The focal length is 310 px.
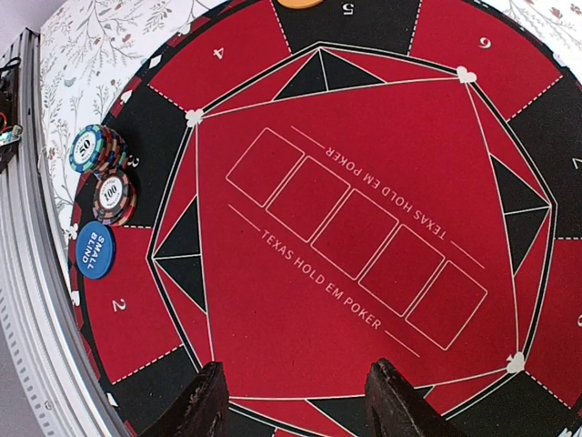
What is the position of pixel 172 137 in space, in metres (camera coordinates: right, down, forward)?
(-0.094, -0.062, 0.224)

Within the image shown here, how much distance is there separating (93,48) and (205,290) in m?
0.316

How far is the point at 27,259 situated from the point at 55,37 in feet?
1.062

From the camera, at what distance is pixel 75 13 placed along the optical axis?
0.312 metres

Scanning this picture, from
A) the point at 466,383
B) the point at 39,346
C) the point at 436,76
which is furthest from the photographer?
the point at 39,346

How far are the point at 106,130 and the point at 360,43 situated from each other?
209 millimetres

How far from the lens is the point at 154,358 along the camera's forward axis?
0.198 m

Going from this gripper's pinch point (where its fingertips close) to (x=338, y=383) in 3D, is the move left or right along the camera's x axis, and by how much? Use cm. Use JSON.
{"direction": "right", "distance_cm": 2.7}

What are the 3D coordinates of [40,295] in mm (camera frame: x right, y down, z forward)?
(-257, 80, 236)

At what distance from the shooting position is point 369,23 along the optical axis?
20.8cm

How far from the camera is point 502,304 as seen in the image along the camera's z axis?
0.524 ft

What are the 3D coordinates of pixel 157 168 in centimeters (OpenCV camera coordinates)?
(-10.4, -3.7, 22.2)

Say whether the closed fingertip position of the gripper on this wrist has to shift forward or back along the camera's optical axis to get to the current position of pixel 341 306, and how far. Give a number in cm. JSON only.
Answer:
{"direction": "forward", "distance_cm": 8.7}

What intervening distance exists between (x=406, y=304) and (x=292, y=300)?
0.070m

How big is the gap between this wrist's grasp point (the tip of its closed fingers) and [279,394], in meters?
0.106

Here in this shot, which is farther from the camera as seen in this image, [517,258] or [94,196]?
[94,196]

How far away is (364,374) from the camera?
17.1 centimetres

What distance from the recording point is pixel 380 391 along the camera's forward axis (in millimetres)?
78

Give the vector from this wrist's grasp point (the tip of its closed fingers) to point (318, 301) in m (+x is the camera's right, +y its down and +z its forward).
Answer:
(0.015, -0.001, 0.090)

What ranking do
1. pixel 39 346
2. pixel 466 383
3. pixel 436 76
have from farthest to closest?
pixel 39 346
pixel 436 76
pixel 466 383

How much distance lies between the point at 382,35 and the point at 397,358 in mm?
229

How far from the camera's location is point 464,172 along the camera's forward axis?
178 millimetres

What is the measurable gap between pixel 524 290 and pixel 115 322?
297mm

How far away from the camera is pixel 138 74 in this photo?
0.246 m

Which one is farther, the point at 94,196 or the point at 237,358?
the point at 94,196

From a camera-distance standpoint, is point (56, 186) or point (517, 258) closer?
point (517, 258)

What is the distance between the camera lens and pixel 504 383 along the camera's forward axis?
0.491ft
